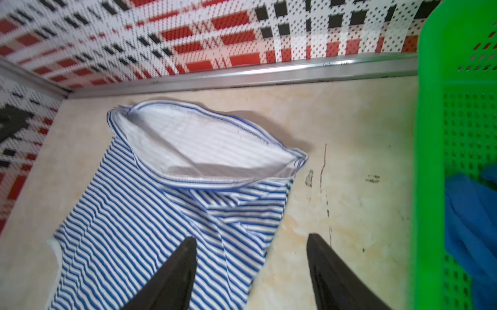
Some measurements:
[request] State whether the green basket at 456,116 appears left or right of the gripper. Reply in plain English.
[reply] Right for the green basket at 456,116.
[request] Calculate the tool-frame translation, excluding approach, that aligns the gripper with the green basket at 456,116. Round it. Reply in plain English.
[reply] In the end effector's frame, pointing the fingers straight at the green basket at 456,116 calls for a shift of 24 cm right and 3 cm up.
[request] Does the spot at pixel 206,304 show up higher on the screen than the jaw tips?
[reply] No.
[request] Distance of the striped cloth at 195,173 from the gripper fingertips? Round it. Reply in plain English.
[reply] The gap is 23 cm.
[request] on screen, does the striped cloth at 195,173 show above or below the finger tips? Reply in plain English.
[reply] In the photo, the striped cloth at 195,173 is above the finger tips.
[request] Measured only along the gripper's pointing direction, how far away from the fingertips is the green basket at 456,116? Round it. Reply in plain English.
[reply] Close to 13 cm.
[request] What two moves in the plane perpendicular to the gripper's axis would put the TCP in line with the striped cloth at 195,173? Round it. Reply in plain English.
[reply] The gripper should go 9 cm left and 8 cm down.
